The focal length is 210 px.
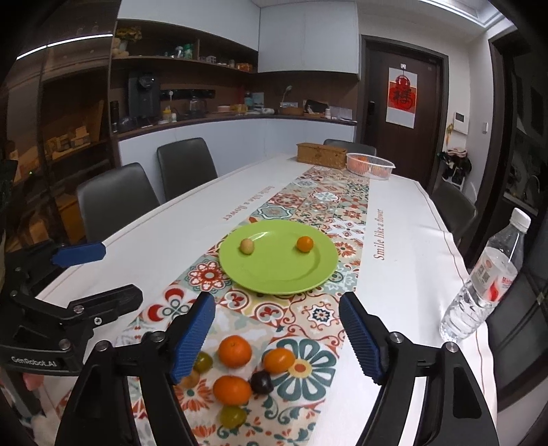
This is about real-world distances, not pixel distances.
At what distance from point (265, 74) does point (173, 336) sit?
242.4 cm

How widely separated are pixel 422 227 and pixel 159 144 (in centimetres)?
125.5

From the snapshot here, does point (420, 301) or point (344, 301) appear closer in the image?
point (344, 301)

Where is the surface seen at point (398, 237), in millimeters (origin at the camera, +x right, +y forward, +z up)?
(304, 467, -4)

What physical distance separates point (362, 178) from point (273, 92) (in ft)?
5.79

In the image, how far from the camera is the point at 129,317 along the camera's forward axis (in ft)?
0.83

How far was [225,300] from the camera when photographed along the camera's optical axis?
0.30 m

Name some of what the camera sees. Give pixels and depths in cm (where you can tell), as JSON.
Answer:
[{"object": "water bottle", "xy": [483, 281]}, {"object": "pale yellow fruit", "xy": [247, 246], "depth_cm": 38.5}, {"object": "wicker box", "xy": [321, 155], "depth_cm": 100.2}, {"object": "green plate", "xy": [274, 278], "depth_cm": 34.1}]

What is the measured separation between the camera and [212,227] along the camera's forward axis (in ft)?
1.58

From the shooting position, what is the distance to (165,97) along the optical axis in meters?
1.20

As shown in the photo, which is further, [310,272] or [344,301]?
[310,272]

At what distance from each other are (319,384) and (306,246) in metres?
0.24

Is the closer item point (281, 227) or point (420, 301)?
point (420, 301)

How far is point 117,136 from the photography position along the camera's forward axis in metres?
0.71

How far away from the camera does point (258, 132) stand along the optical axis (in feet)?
5.98

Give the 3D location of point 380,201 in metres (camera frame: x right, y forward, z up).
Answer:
(0.357, 0.663, 0.120)

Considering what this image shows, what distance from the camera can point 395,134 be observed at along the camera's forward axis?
1847mm

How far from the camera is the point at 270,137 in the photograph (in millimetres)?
1990
